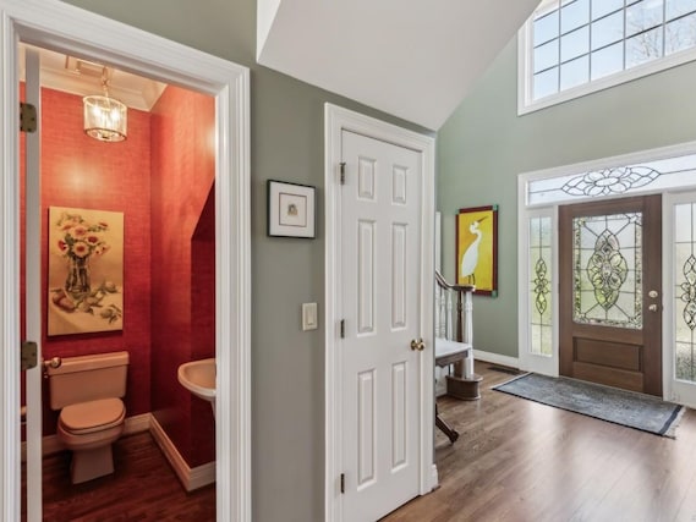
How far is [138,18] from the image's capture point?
3.93 feet

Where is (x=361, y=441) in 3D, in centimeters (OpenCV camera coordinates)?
(7, 92, 189)

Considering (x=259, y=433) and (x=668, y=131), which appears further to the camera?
(x=668, y=131)

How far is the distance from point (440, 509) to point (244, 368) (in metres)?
1.52

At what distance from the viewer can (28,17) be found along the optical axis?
1.01 meters

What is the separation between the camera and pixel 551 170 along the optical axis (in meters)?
4.61

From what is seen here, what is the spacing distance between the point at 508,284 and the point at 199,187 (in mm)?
4221

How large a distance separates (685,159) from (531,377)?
2.75 metres

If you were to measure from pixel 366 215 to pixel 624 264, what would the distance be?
3.63 m

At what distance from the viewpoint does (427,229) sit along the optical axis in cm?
222

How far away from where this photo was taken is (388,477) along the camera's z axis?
2023mm

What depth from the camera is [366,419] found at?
1911 mm

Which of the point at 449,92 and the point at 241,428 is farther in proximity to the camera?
the point at 449,92

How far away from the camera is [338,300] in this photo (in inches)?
69.1

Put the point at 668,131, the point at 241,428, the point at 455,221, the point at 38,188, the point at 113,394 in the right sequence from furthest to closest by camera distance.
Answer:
1. the point at 455,221
2. the point at 668,131
3. the point at 113,394
4. the point at 241,428
5. the point at 38,188

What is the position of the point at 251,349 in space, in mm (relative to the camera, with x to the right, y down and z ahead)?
(-386, 351, 1470)

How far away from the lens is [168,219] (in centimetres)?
269

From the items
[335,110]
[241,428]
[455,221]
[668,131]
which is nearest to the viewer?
[241,428]

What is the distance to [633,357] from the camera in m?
4.00

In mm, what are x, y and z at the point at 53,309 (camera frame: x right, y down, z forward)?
(-2115, 351, 2604)

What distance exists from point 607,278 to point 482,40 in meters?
3.54

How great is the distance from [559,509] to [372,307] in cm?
159

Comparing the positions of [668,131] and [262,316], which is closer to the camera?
[262,316]
